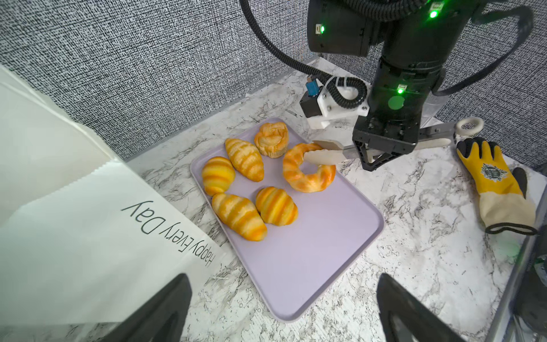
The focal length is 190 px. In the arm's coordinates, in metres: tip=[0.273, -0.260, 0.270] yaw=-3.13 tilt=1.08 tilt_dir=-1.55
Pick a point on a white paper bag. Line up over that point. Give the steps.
White paper bag: pixel (97, 241)
Where the gripper would land: (280, 310)
Error right in the picture: about -0.140 m
Error up in the picture: about 0.035 m
Picture right, in the arm's axes = (cos(yaw), sin(yaw)) = (cos(-3.13), sin(-3.13)) = (-1.000, -0.012)
Picture up, in the arm's axes = (-sin(yaw), cos(yaw)) = (0.012, -1.000)
Move = error right * picture right + error up * picture up = -0.140 * (-1.000, -0.012) + 0.035 * (0.012, -1.000) = (0.140, -0.033) m
Target = tip + move = (0.273, -0.260) + (0.140, -0.033) = (0.413, -0.293) m
Length of the move = sqrt(0.140^2 + (-0.033)^2) = 0.144 m
Lined up to begin with (within 0.02 m)? 0.144 >= 0.02, so no
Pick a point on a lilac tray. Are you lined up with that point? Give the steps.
Lilac tray: pixel (306, 252)
Where the gripper would land: (280, 310)
Error right in the picture: about 0.048 m
Error up in the picture: about 0.083 m
Picture right, in the arm's axes = (cos(yaw), sin(yaw)) = (cos(-3.13), sin(-3.13)) = (-1.000, -0.012)
Picture up, in the arm's axes = (-sin(yaw), cos(yaw)) = (0.012, -1.000)
Move = error right * picture right + error up * picture up = 0.048 * (-1.000, -0.012) + 0.083 * (0.012, -1.000) = (-0.047, -0.084) m
Target = tip + move = (0.273, -0.260) + (-0.047, -0.084) = (0.226, -0.344) m
Length of the move = sqrt((-0.047)^2 + (-0.084)^2) = 0.096 m
Lined up (within 0.02 m)? 0.096 >= 0.02, so no
